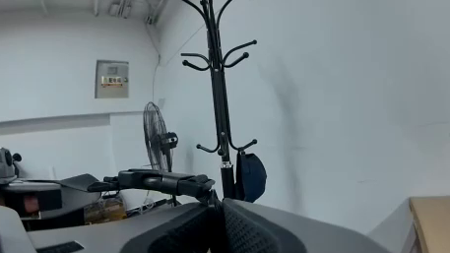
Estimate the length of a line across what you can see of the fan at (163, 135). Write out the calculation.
Actual size: about 33.2 cm
Endpoints: (144, 138), (176, 134)
Apparent size = sqrt((176 - 144)^2 + (138 - 134)^2) = 32 px
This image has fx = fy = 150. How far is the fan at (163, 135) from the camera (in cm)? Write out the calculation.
Distance = focal length * actual size / apparent size = 150 * 33.2 / 32 = 155.6 cm
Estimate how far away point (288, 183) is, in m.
0.803
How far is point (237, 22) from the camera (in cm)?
104.2
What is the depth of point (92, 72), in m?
1.766
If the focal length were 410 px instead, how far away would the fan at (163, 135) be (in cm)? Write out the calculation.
Distance = focal length * actual size / apparent size = 410 * 33.2 / 32 = 425.4 cm
